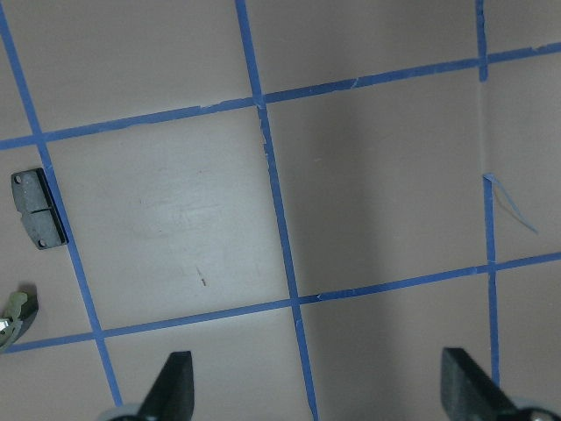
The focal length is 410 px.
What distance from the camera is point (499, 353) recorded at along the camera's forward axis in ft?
1.713

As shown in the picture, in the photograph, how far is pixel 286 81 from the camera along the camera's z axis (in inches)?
17.02

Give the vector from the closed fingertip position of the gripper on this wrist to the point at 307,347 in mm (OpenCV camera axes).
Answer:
(18, 112, 349)

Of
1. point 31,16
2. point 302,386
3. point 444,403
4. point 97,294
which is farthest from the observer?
point 302,386

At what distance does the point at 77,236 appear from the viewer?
0.464m

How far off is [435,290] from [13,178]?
1.644 ft

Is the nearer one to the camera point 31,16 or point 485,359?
point 31,16

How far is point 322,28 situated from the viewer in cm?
42.2

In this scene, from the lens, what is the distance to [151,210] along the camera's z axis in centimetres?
46.0

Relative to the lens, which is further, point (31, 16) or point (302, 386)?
point (302, 386)

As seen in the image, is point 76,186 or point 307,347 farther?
point 307,347

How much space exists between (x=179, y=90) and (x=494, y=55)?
0.339 m

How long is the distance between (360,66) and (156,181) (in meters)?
0.255

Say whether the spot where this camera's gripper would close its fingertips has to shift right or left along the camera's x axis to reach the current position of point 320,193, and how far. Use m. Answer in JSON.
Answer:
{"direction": "right", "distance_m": 0.030}

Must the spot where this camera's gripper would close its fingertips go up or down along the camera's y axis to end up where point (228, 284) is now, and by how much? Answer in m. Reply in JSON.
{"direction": "down", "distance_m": 0.029}

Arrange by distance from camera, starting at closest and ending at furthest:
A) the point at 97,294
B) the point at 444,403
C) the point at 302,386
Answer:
the point at 444,403, the point at 97,294, the point at 302,386

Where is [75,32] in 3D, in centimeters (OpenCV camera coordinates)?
(-21.1, -18.4, 41.3)

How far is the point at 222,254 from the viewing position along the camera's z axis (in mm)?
476

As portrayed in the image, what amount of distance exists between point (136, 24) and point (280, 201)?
236 millimetres

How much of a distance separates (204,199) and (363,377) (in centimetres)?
30.4

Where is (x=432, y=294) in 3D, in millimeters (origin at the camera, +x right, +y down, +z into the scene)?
(184, 101, 499)

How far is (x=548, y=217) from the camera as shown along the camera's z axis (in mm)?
481

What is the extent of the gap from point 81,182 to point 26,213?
2.70 inches

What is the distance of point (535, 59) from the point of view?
437 mm

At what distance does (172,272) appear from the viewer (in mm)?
479

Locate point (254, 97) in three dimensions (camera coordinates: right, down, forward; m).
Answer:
(-0.030, -0.122, 0.435)

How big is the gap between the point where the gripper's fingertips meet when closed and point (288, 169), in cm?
31.3
